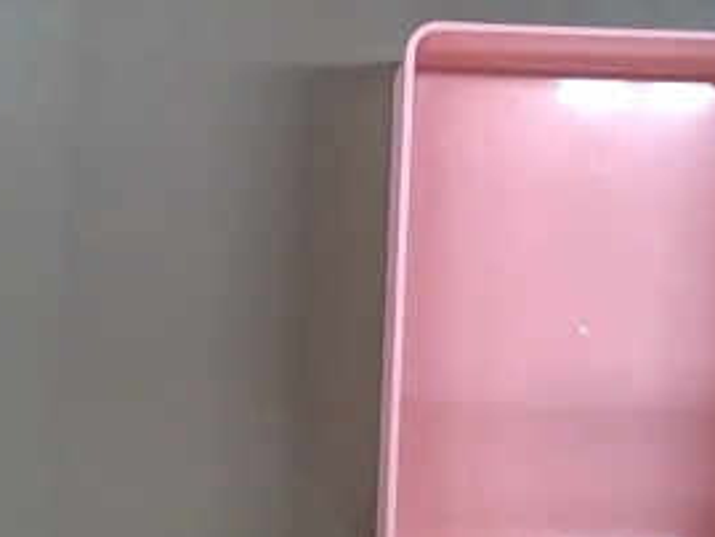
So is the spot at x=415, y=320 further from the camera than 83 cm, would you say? No.
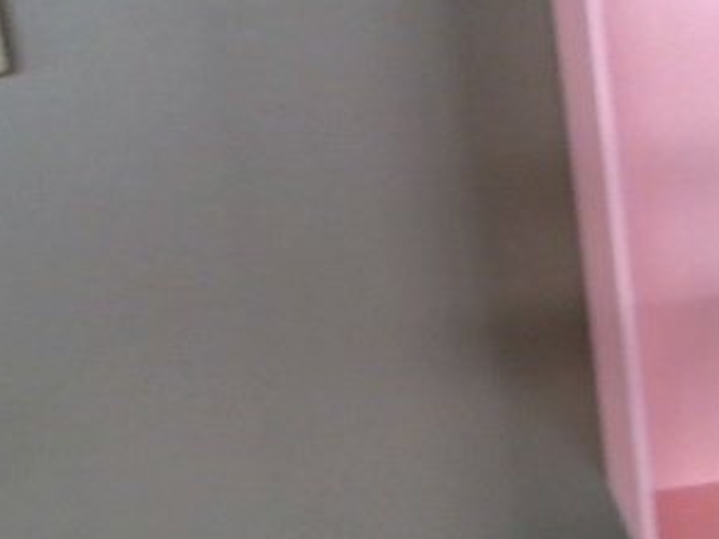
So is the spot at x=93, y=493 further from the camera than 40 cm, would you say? Yes.
